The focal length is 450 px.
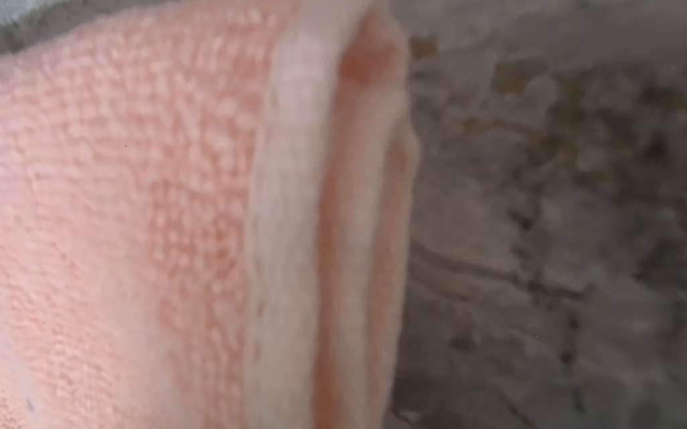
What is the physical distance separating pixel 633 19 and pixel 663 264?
1.04 inches

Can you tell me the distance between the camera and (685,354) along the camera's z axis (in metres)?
0.07

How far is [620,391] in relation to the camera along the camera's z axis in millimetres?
70

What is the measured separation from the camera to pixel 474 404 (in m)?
0.08

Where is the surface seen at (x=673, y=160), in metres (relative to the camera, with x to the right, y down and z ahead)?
(0.035, -0.005, 0.064)

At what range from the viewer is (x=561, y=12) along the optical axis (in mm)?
64

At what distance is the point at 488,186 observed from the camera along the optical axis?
7.0cm

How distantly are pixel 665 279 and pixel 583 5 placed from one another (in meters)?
0.03

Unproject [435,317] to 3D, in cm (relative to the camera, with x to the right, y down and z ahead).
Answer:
(1.3, 1.5, 7.6)

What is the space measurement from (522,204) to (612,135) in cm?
1.1

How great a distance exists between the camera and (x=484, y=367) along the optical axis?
0.07m

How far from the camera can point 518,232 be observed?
70 millimetres

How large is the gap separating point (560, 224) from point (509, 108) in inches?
0.61

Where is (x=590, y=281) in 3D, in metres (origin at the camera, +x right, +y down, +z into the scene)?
(0.030, 0.009, 0.068)

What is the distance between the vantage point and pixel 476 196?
2.79 inches

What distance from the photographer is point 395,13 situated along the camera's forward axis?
70 mm
